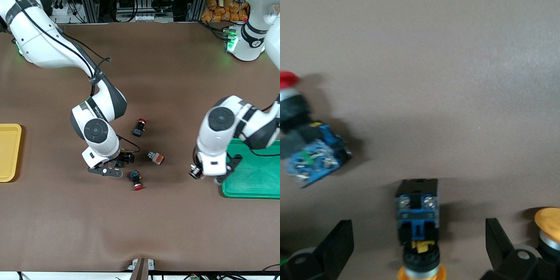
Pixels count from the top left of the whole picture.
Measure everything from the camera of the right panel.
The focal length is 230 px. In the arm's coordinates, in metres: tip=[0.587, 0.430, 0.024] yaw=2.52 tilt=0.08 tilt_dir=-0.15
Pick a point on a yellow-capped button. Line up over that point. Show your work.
Yellow-capped button: pixel (418, 219)
Going straight down, the gripper lands at: (419, 222)
Offset right in the picture ≈ 0.001 m
Offset up in the picture ≈ 0.008 m
Picture right, in the arm's axes = (cos(yaw), sin(yaw)) = (cos(2.52), sin(2.52)) = (-0.813, 0.582)
Picture up, in the arm's axes = (-sin(yaw), cos(yaw)) = (-0.582, -0.813)
Move = offset right × picture right + offset up × picture up = 0.001 × (-0.813, 0.582) + 0.008 × (-0.582, -0.813) = (-0.005, -0.006) m
New position = tip + move = (0.587, 0.430) + (-0.005, -0.006) = (0.582, 0.424) m
Length of the move = √((-0.005)² + (-0.006)²) = 0.008 m
Lined up before moving (within 0.02 m)? 0.008 < 0.02, so yes
